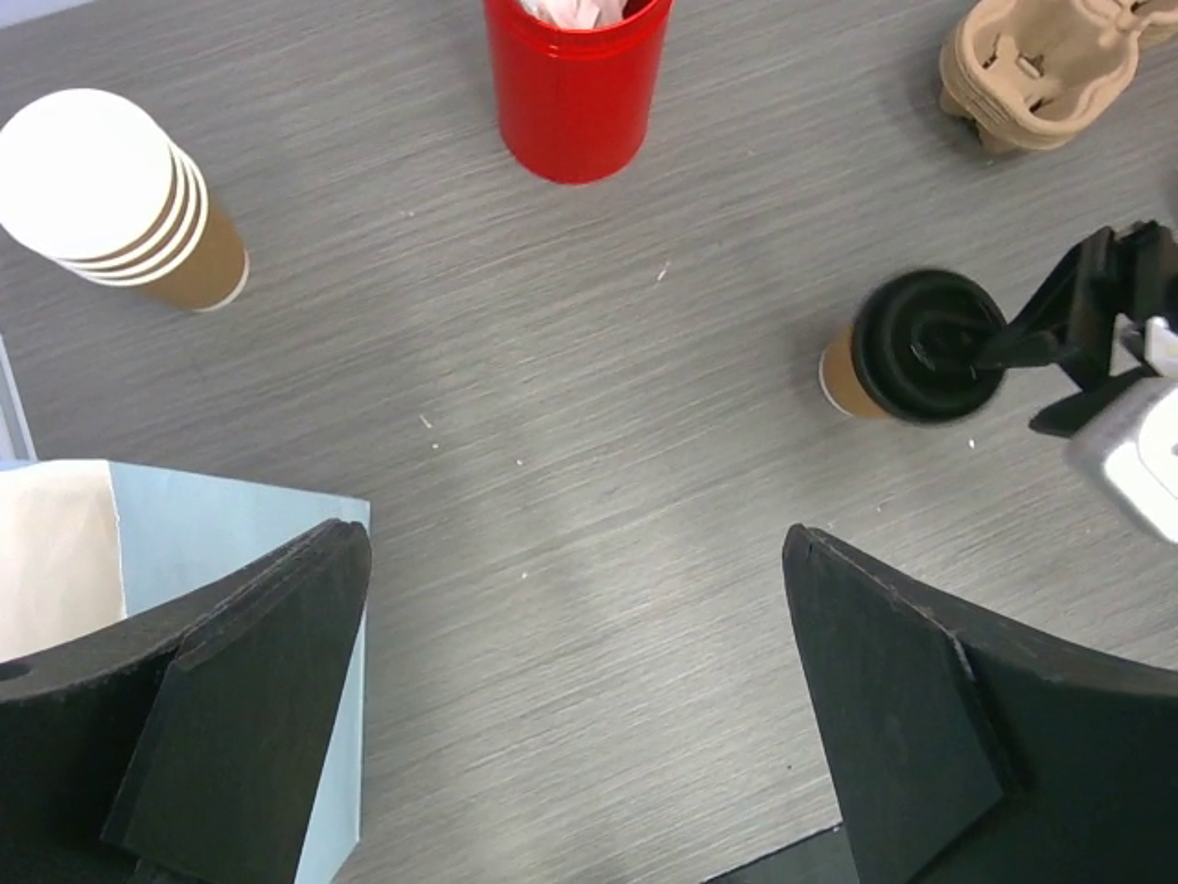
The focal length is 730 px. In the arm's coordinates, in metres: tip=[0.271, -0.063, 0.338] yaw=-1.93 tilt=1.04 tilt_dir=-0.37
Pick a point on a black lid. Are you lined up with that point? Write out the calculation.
Black lid: at (926, 321)
Spot straight below the gripper: (568, 557)
Offset right in the image ≈ 0.194 m
Offset up in the image ≈ 0.124 m
Image right, in the arm's axes = (cos(yaw), sin(yaw)) = (cos(-1.93), sin(-1.93)) = (-0.352, -0.936)
Image up, in the arm's axes = (-sin(yaw), cos(yaw)) = (0.936, -0.352)
Move = offset right × image right + offset up × image up = 0.194 × (-0.352, -0.936) + 0.124 × (0.936, -0.352) = (0.048, -0.225) m
Goal = tip + move = (0.271, -0.063) + (0.048, -0.225) = (0.319, -0.288) m
Length of the move = √(0.048² + (-0.225)²) = 0.230 m
Lined up (within 0.02 m)? 0.230 ≥ 0.02, so no
